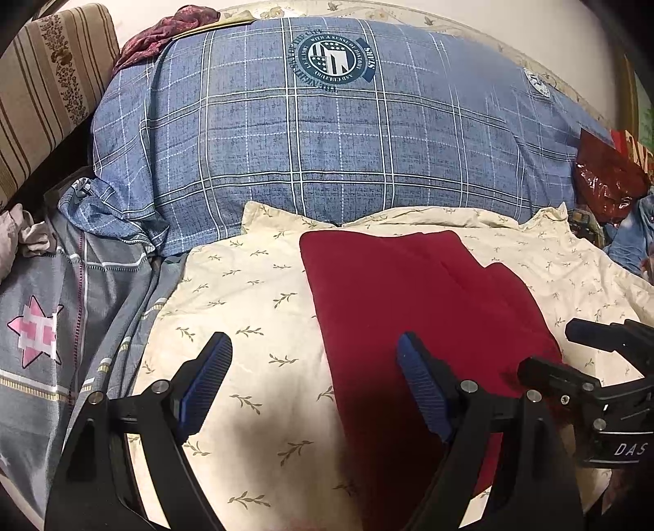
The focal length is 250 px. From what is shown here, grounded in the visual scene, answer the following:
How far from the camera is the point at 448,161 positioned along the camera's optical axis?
0.381 m

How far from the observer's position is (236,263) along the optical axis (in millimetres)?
334

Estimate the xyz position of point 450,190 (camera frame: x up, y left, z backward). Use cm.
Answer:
(13.9, -24.4, -39.5)

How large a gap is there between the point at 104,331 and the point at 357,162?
17.66 inches

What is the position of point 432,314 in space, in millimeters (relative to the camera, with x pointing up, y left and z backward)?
(-34, -83, -163)

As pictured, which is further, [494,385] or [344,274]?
[344,274]

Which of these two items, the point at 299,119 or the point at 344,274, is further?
the point at 299,119

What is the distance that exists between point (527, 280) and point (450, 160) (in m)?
0.251

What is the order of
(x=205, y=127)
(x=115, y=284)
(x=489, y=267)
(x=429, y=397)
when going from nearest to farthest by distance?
1. (x=429, y=397)
2. (x=489, y=267)
3. (x=115, y=284)
4. (x=205, y=127)

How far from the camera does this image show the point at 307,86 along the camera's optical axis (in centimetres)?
34.6

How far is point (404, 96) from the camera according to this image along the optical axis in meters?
0.352

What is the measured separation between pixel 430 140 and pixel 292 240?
29.9cm

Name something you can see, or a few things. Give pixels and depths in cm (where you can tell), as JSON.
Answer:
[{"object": "red shiny bag", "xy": [605, 180]}, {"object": "striped cushion", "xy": [45, 82]}, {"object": "cream leaf-print cloth", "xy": [254, 311], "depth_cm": 24.4}, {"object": "pink star", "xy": [41, 339]}, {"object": "dark red garment", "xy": [413, 311], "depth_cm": 16.7}, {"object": "big blue plaid pillow", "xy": [327, 147], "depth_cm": 37.4}]

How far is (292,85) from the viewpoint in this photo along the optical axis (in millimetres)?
344

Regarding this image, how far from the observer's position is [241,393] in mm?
171

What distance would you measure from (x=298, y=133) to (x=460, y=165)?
11.71 inches

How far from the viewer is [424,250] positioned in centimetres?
22.6

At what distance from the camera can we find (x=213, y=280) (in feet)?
0.975
